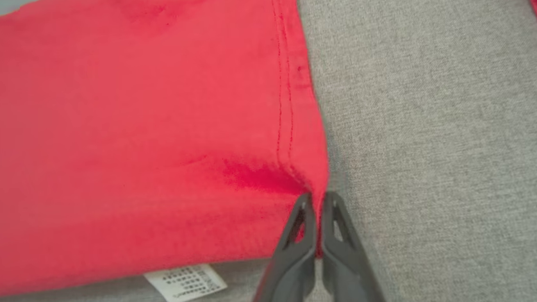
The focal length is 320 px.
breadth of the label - 16 mm
